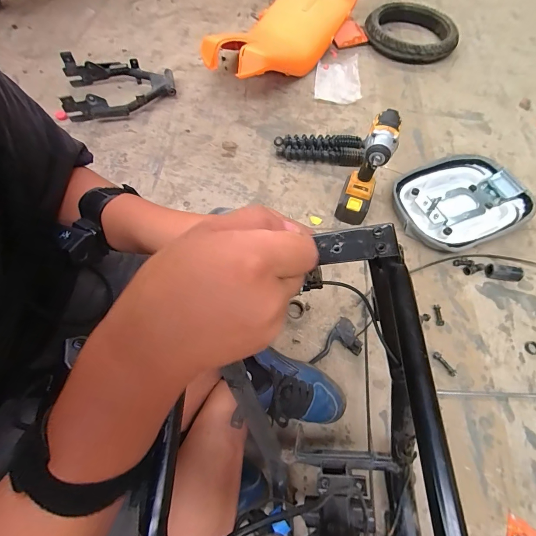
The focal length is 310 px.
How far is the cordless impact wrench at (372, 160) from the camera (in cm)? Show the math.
Edge pixels: (396, 110), (345, 223)
True span across the view: about 30.3 cm
Apparent span = sqrt((396 - 345)^2 + (223 - 110)^2) = 124 px
Distance = focal length * true span / apparent span = 310 * 30.3 / 124 = 75.8 cm
